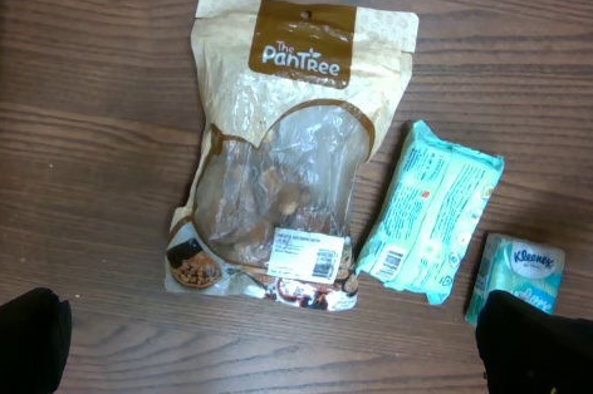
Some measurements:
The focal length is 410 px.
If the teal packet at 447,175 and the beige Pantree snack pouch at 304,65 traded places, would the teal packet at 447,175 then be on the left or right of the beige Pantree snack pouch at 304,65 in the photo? left
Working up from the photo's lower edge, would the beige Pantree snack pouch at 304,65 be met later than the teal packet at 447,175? yes
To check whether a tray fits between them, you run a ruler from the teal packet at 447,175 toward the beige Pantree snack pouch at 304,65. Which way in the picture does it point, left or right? left
